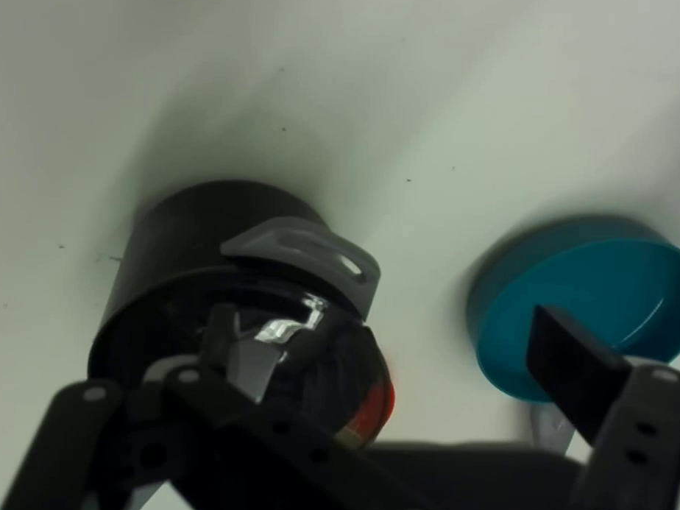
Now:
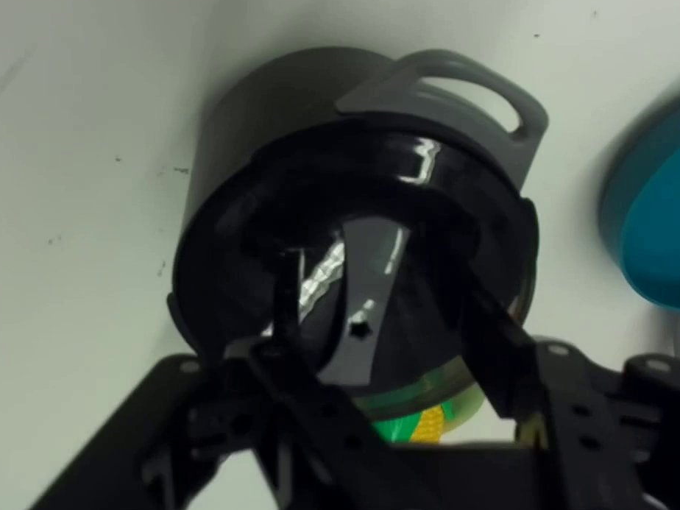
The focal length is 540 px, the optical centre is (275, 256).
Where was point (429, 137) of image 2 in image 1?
[288, 282]
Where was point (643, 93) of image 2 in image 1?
[495, 228]
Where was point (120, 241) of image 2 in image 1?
[58, 312]
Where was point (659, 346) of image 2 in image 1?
[526, 427]
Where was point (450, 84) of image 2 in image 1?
[340, 210]
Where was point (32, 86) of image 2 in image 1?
out of view
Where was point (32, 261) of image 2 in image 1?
out of view
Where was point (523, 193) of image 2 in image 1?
[404, 297]
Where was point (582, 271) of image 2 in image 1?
[457, 362]
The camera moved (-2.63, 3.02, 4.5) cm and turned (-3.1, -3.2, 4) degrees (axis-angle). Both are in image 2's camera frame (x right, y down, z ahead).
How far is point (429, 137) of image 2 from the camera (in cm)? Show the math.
Match in image 1: (288, 282)
Lens distortion: small
Without the rotation = (288, 282) rotated by (3.1, 3.2, -4) degrees = (319, 251)
Parallax in y = 251 − 137 = 114 px
Pixels from centre = 251 − 256 = -5 px
Depth = (focal length × move down − pixels from centre × move ahead) ÷ parallax = (540 × 3.02 − (-5) × 4.5) ÷ 114 = (1630.8 − (-22.5)) ÷ 114 = 1653.3 ÷ 114 = 14.5 cm
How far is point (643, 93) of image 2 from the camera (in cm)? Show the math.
Match in image 1: (495, 228)
Lens distortion: small
Without the rotation = (495, 228) rotated by (3.1, 3.2, -4) degrees = (529, 181)
Parallax in x = 529 − 643 = -114 px
Pixels from centre = 529 − 275 = 254 px
Depth = (focal length × move right − pixels from centre × move ahead) ÷ parallax = (540 × (-2.63) − 254 × 4.5) ÷ (-114) = (-1420.2 − 1143) ÷ (-114) = -2563.2 ÷ (-114) = 22.5 cm
